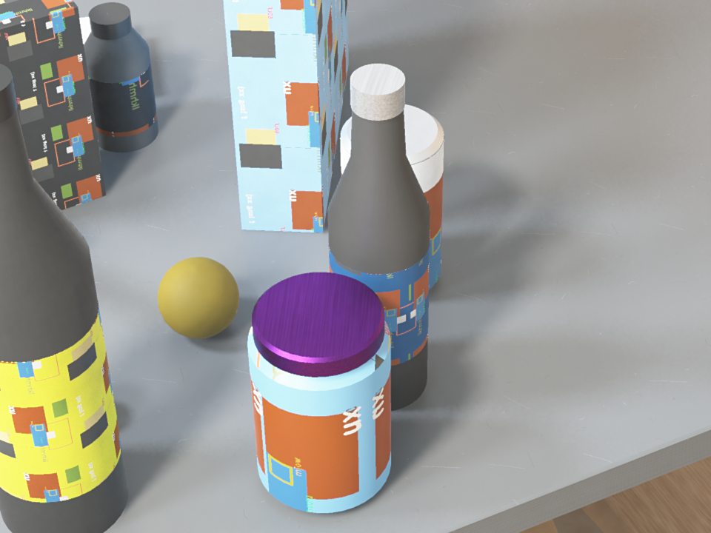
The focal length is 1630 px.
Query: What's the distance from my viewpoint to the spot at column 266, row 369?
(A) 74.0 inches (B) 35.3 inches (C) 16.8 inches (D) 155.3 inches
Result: B
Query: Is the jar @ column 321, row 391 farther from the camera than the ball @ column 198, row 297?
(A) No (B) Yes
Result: A
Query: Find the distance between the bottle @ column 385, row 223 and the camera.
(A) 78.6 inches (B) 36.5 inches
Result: B
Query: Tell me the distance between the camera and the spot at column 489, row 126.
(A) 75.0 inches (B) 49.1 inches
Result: B
